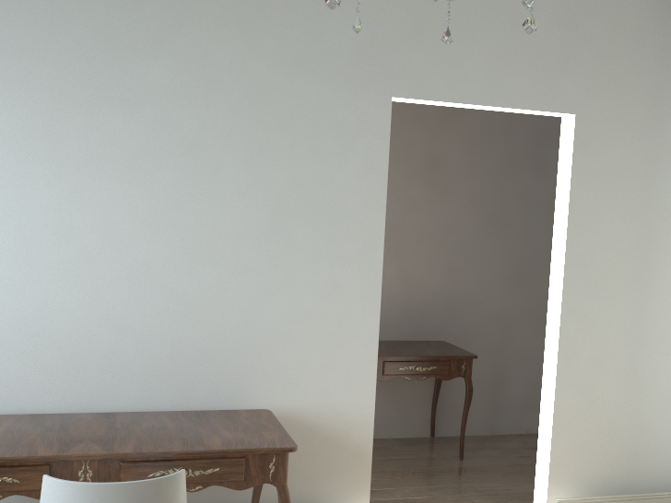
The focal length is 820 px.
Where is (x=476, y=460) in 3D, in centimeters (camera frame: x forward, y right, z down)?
(501, 88, 129)

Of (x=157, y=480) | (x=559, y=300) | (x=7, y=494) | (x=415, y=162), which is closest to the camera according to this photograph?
(x=157, y=480)

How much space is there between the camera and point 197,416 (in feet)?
10.6

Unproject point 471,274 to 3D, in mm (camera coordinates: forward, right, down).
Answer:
(5477, 915, 159)

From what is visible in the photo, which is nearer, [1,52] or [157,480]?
[157,480]

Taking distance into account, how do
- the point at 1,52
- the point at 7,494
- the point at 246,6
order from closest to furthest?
the point at 7,494, the point at 1,52, the point at 246,6

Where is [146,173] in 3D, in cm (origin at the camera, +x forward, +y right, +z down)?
(329, -76, -31)

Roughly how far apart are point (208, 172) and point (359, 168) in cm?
65

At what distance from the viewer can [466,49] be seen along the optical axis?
11.9 ft

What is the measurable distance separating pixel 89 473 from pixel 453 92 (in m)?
2.17

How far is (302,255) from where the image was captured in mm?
3489

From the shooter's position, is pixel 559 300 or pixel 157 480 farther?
pixel 559 300

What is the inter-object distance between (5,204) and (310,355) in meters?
1.36

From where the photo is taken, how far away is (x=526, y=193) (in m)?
5.55

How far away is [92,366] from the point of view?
3289 mm

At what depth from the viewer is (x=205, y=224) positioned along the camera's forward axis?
11.1 ft

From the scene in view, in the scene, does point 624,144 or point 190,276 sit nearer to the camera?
point 190,276

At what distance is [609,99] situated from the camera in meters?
3.83

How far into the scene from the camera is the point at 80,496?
7.53 ft

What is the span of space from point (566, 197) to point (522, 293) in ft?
6.06

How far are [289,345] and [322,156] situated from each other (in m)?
0.82

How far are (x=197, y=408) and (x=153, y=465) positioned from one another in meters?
0.66

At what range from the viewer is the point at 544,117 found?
18.2 ft
